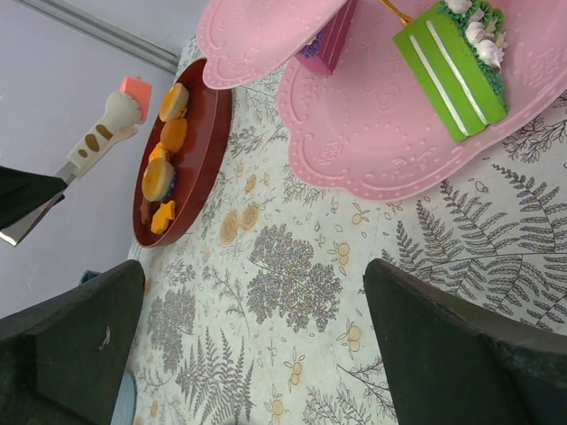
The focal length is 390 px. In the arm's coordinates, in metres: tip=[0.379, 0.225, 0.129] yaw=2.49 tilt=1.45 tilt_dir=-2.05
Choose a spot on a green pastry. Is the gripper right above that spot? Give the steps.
Green pastry: at (447, 76)
Spot straight below the gripper: (441, 314)
Gap right in the image ≈ 0.053 m
Gap up in the image ≈ 0.111 m
Image right, in the arm's axes = (cos(yaw), sin(yaw)) = (cos(2.49), sin(2.49)) = (-0.795, 0.606)
Image up, in the arm's axes = (-sin(yaw), cos(yaw)) = (-0.606, -0.795)
Move = gap right × image right + gap up × image up = 0.053 × (-0.795, 0.606) + 0.111 × (-0.606, -0.795) = (-0.109, -0.056) m
Goal = tip + move = (0.379, 0.225) + (-0.109, -0.056) = (0.270, 0.169) m
Length of the move = √((-0.109)² + (-0.056)²) = 0.123 m
Lined up (within 0.02 m)? 0.123 ≥ 0.02, so no
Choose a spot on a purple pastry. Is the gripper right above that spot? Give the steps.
Purple pastry: at (330, 47)
Spot straight below the gripper: (441, 314)
Gap right in the image ≈ -0.030 m
Gap up in the image ≈ 0.230 m
Image right, in the arm's axes = (cos(yaw), sin(yaw)) = (cos(2.49), sin(2.49)) = (-0.795, 0.606)
Image up, in the arm's axes = (-sin(yaw), cos(yaw)) = (-0.606, -0.795)
Move = gap right × image right + gap up × image up = -0.030 × (-0.795, 0.606) + 0.230 × (-0.606, -0.795) = (-0.116, -0.201) m
Goal = tip + move = (0.379, 0.225) + (-0.116, -0.201) = (0.263, 0.024) m
Length of the move = √((-0.116)² + (-0.201)²) = 0.232 m
Lined up (within 0.02 m)? 0.232 ≥ 0.02, so no
